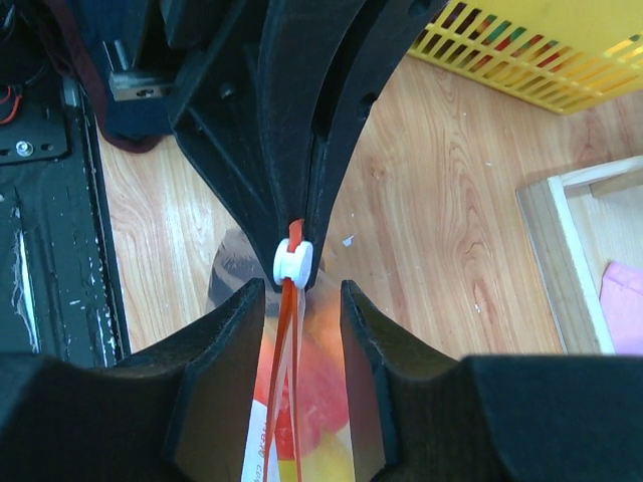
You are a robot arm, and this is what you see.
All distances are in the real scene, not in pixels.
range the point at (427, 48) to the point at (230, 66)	0.371 m
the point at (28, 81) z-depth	0.363 m
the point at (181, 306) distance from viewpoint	0.374 m
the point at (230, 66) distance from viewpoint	0.116 m
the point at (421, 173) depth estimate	0.433 m
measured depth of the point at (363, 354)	0.082 m
